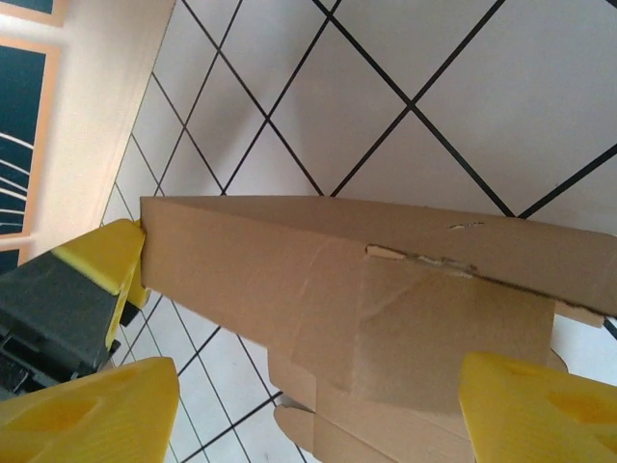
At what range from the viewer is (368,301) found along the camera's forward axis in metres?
0.114

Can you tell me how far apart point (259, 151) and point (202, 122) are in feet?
0.320

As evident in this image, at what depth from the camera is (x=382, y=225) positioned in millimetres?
157

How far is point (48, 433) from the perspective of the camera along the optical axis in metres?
0.061

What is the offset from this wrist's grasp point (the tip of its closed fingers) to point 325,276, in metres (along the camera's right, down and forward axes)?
(0.004, -0.021, 0.031)

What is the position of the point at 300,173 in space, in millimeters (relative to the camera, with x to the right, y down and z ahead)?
(-7, -54, 329)

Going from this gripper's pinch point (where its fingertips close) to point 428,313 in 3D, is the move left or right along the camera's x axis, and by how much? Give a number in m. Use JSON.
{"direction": "right", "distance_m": 0.034}

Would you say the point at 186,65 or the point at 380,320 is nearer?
the point at 380,320

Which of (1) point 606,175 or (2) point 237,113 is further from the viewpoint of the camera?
(2) point 237,113

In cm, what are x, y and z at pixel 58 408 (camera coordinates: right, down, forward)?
(-4.7, 3.3, 7.2)

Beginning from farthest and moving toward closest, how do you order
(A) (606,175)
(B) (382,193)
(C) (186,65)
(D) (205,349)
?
(D) (205,349) → (C) (186,65) → (B) (382,193) → (A) (606,175)

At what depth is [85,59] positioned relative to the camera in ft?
1.360

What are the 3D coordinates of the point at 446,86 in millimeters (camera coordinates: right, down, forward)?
(86, -93, 236)

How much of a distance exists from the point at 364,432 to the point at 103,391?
291mm

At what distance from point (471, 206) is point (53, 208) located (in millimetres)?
588

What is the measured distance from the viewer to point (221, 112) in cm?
38.9

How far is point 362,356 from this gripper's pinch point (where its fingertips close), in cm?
2.7

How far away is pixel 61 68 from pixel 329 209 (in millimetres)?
382

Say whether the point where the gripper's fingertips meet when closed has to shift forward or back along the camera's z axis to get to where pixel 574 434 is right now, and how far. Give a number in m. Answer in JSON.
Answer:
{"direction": "back", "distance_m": 0.036}

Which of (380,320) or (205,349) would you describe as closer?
(380,320)

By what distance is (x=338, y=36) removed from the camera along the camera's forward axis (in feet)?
0.929

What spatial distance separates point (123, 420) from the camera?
70 mm

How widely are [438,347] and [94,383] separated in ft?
0.298

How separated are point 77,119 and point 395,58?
1.331ft

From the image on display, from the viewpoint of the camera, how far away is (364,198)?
0.944 feet

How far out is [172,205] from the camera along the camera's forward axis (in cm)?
18.4

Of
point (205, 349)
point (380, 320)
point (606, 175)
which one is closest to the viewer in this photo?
point (380, 320)
